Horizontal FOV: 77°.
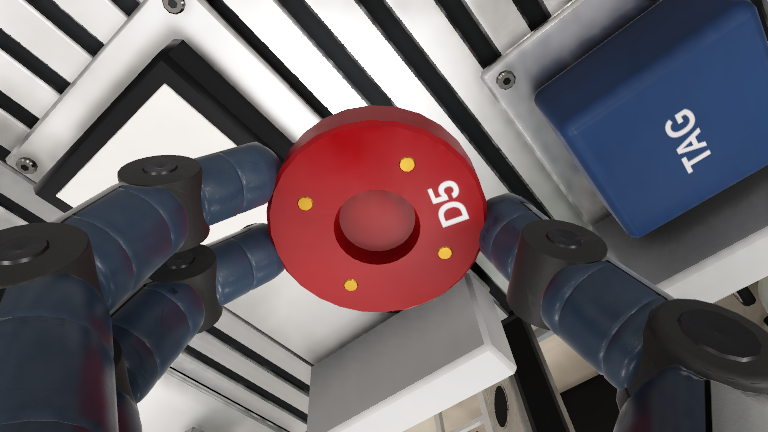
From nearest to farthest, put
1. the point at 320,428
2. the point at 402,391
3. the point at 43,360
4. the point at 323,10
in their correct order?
the point at 43,360 → the point at 323,10 → the point at 402,391 → the point at 320,428

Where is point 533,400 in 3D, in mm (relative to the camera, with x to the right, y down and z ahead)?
(234, 289, 752)

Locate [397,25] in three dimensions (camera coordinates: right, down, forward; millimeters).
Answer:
(7, -98, 248)

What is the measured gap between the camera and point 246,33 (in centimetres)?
24.5

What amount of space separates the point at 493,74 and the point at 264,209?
0.14 meters

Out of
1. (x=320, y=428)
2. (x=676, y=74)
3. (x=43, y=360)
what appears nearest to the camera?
(x=43, y=360)

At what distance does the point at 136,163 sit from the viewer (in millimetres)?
101

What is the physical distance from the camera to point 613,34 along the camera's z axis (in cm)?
24.7

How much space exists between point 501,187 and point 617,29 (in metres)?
0.11

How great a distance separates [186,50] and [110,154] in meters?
0.06

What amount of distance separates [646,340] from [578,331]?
0.01 meters

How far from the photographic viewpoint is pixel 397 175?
114mm

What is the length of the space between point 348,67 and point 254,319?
0.19m

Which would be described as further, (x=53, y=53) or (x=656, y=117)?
(x=53, y=53)

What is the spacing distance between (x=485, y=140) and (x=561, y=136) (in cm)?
6.2

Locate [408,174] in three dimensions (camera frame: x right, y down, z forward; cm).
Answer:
(0.6, -1.0, 11.4)

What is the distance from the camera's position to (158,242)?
0.09m

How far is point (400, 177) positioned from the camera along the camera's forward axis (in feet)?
0.38

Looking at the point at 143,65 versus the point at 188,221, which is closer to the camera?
the point at 188,221

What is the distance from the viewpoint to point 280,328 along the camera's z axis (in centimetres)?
35.5

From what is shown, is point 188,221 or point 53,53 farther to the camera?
point 53,53

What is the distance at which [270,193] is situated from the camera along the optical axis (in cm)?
11.6

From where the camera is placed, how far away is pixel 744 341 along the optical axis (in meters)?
0.08
